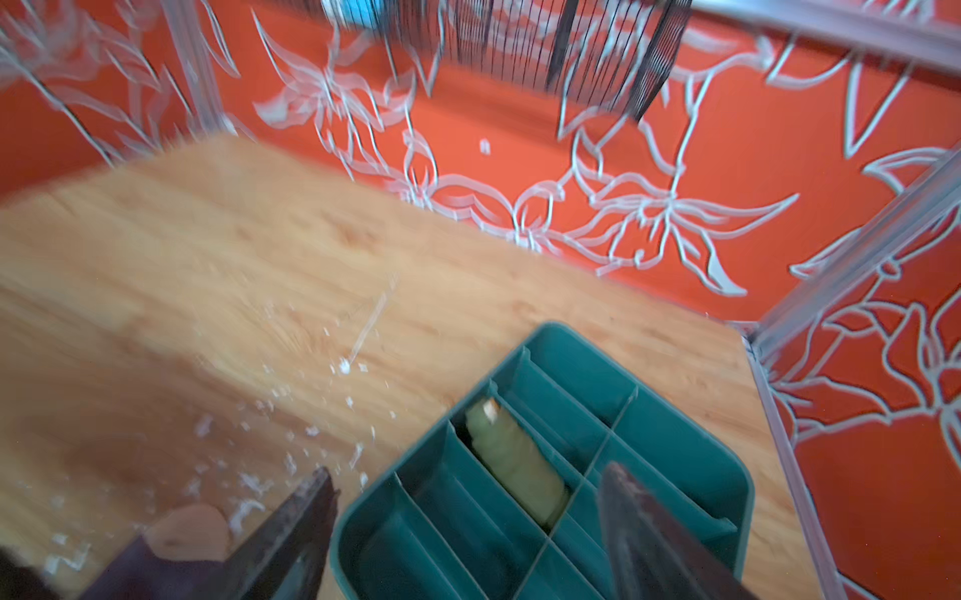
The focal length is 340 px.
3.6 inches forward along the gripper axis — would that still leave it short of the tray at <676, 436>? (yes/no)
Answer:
yes
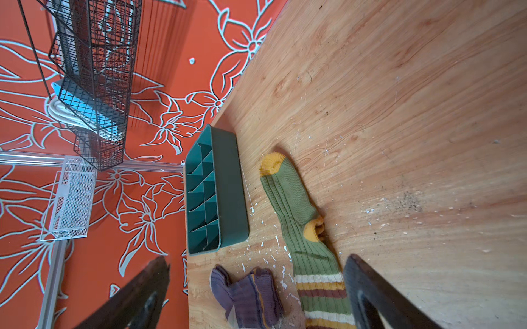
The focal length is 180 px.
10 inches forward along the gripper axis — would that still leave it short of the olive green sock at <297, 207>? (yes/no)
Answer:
no
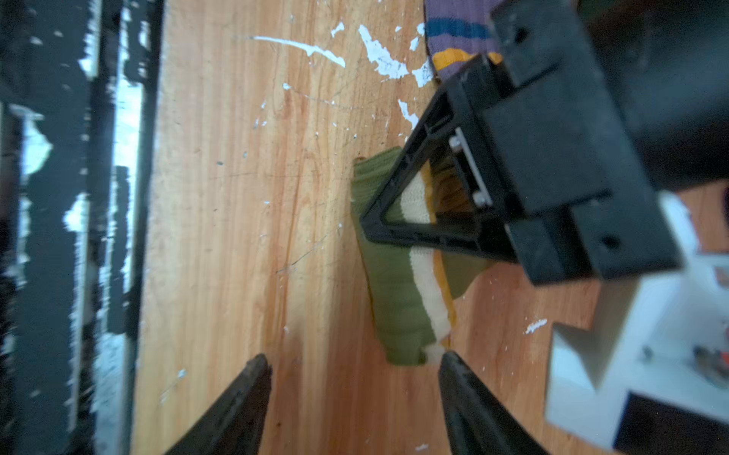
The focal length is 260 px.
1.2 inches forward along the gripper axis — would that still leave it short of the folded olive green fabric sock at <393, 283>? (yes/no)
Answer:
yes
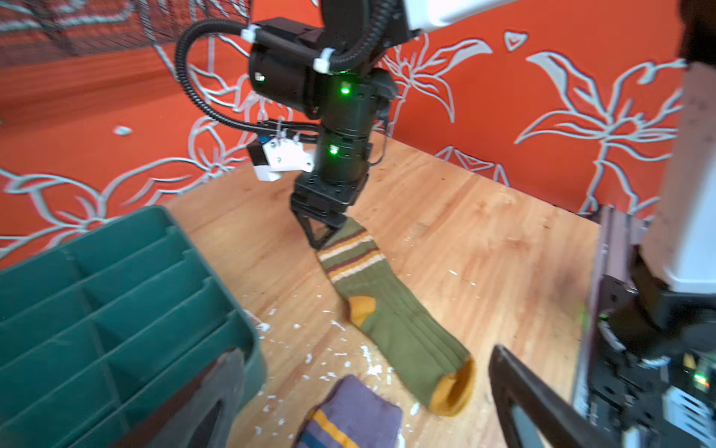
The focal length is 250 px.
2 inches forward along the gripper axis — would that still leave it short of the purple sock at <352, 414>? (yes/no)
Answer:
yes
